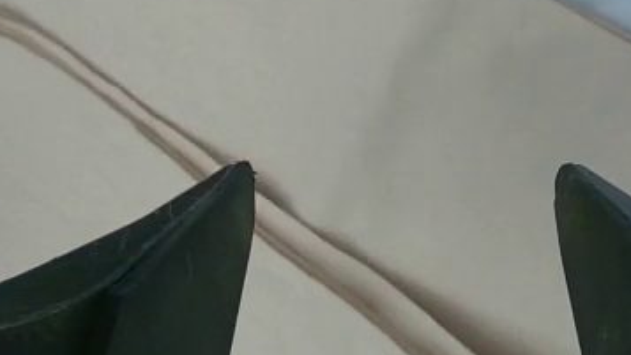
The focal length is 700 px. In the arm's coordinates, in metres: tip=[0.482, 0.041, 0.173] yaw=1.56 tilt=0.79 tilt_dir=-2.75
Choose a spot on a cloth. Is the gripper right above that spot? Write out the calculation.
Cloth: pixel (405, 94)
Spot straight below the gripper: (544, 82)
Gap right in the picture ≈ -0.063 m
Gap up in the picture ≈ -0.009 m
Picture right, in the arm's axes = (cos(yaw), sin(yaw)) = (cos(1.56), sin(1.56)) = (0.011, 1.000)
Picture up, in the arm's axes = (-sin(yaw), cos(yaw)) = (-1.000, 0.011)
Move = gap right * picture right + gap up * picture up = -0.063 * (0.011, 1.000) + (-0.009) * (-1.000, 0.011) = (0.008, -0.063) m
Goal = tip + move = (0.482, 0.041) + (0.008, -0.063) = (0.490, -0.022) m
Length of the move = sqrt(0.008^2 + (-0.063)^2) = 0.064 m
Lined up (within 0.02 m)? 0.064 >= 0.02, so no
